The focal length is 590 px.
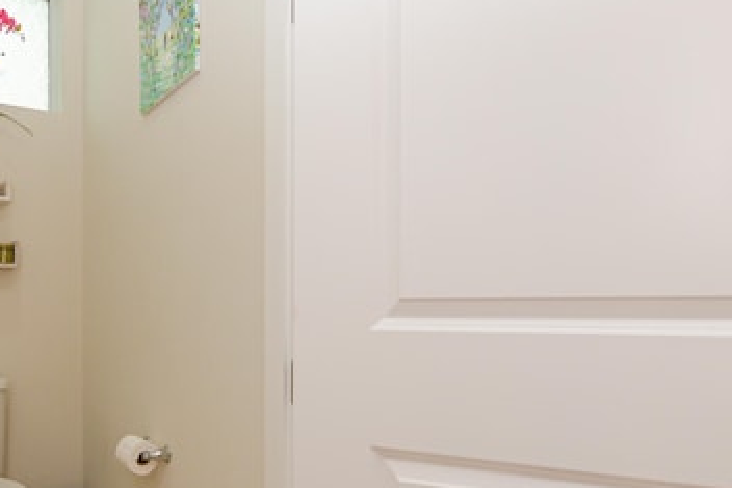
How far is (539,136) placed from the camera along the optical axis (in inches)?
34.0

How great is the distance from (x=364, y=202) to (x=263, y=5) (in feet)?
2.11

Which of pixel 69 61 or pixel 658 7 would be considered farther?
pixel 69 61

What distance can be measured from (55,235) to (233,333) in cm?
131

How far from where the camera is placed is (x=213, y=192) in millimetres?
1487

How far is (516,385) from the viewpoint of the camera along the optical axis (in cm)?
85

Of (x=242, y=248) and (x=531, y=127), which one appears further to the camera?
(x=242, y=248)

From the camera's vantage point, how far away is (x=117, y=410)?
1.94 metres

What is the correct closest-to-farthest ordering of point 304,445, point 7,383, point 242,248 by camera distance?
1. point 304,445
2. point 242,248
3. point 7,383

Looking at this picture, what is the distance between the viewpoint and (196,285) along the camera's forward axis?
1530 mm

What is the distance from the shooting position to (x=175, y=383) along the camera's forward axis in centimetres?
159

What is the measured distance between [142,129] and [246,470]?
1160 millimetres

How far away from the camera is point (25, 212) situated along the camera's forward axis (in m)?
2.18

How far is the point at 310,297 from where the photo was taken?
102 cm

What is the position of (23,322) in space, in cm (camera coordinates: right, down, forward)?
(-136, 31, 212)

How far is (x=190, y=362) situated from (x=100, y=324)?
784 millimetres

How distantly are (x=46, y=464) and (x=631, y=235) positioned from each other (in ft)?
7.34

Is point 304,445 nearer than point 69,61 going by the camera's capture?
Yes

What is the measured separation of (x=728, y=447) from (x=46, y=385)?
2.24 metres

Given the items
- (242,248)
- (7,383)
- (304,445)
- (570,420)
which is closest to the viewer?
(570,420)

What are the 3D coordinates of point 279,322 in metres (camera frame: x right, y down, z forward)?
(-0.17, 0.15, 1.08)

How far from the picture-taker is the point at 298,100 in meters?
1.06

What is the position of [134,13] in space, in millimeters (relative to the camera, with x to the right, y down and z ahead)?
(-780, -761, 1962)
